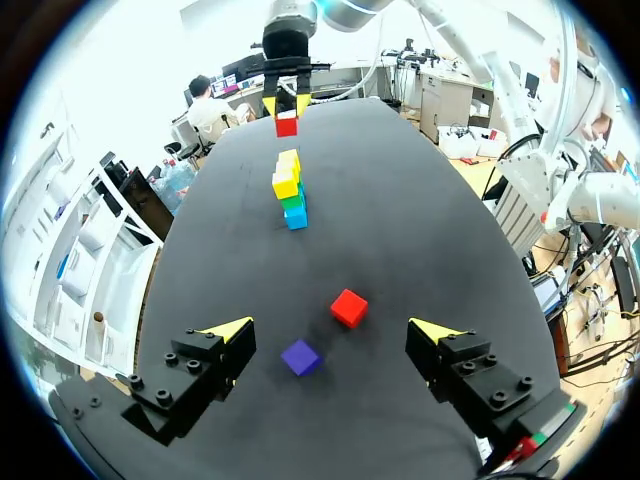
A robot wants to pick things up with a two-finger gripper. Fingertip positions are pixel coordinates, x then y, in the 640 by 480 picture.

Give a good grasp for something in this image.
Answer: [[266, 193], [312, 174]]

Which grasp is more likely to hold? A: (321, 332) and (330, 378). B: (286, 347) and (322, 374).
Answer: B

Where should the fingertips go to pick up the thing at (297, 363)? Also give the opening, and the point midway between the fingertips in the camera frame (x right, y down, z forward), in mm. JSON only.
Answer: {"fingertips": [[290, 343], [321, 375]], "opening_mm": 53, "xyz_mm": [-28, 130, 214]}

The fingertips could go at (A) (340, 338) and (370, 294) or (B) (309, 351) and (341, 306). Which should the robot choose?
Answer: A

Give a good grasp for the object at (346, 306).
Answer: [[332, 300], [368, 323]]

